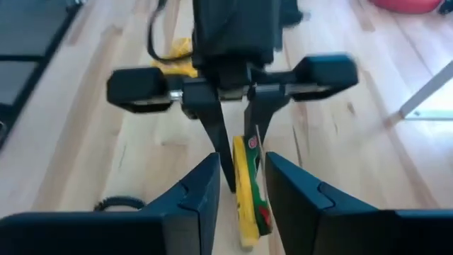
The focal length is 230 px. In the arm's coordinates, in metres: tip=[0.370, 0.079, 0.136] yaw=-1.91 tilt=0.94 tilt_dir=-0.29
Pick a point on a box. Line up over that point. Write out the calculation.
Box: at (249, 195)
Going straight down, the gripper lands at: (243, 225)
Gap right in the picture ≈ 0.003 m
Gap up in the picture ≈ 0.003 m
Picture right, in the arm's axes = (cos(yaw), sin(yaw)) = (cos(-1.91), sin(-1.91)) = (-0.333, -0.943)
Picture up, in the arm's axes = (-sin(yaw), cos(yaw)) = (0.943, -0.333)
Move = gap right × picture right + gap up × picture up = 0.003 × (-0.333, -0.943) + 0.003 × (0.943, -0.333) = (0.002, -0.004) m
New position = tip + move = (0.370, 0.079) + (0.002, -0.004) = (0.372, 0.075) m
Length of the move = √(0.002² + (-0.004)²) = 0.004 m
Lined up already (within 0.02 m)? 0.004 < 0.02, so yes
